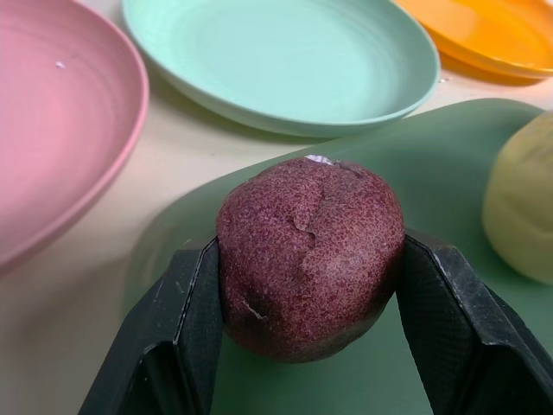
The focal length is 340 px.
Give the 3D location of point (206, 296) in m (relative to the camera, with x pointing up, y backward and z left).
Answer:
(-0.020, -0.077, 0.016)

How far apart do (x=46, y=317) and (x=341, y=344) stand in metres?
0.10

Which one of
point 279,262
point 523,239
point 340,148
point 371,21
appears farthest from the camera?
point 371,21

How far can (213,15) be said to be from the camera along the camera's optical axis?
0.24 metres

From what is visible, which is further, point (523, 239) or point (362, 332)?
point (523, 239)

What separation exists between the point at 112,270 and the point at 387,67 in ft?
0.72

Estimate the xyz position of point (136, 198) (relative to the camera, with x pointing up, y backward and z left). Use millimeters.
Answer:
(4, -145, 59)

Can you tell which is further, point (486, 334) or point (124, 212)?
point (124, 212)

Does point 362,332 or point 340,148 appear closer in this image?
point 362,332

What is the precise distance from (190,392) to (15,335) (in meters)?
0.08

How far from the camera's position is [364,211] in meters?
0.09

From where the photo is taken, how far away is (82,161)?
0.15 meters

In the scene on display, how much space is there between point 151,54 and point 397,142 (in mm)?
142

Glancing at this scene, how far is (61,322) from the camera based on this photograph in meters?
0.11

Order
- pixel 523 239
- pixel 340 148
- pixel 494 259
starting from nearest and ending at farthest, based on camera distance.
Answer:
pixel 523 239
pixel 494 259
pixel 340 148

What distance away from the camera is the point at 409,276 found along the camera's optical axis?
0.09 metres

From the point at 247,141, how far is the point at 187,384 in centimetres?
13.4

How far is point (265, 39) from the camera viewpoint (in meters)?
0.24

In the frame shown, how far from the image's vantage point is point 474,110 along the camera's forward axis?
0.24 metres

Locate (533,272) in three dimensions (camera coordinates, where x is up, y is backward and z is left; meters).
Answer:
(-0.026, -0.136, -0.104)

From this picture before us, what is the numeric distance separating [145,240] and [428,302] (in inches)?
4.02

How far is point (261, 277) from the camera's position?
0.265ft

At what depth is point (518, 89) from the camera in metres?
0.28
